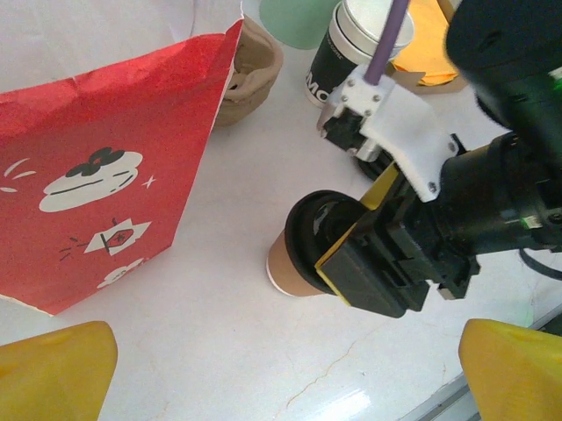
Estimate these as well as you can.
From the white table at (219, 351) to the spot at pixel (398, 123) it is 24.5 cm.
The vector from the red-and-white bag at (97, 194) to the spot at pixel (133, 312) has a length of 18.8 cm.
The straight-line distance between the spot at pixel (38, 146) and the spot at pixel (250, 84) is 25.0 cm.
